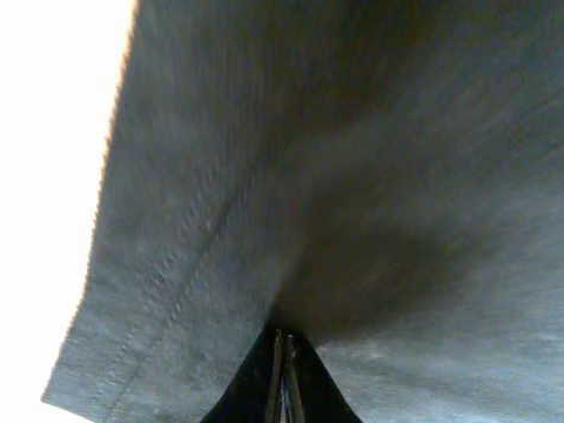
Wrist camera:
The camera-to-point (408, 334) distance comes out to 9.4cm.
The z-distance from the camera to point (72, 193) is 8.6cm.
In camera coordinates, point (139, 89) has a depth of 6.8cm.
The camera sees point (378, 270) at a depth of 8.3cm.
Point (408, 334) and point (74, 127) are 8.8cm apart.
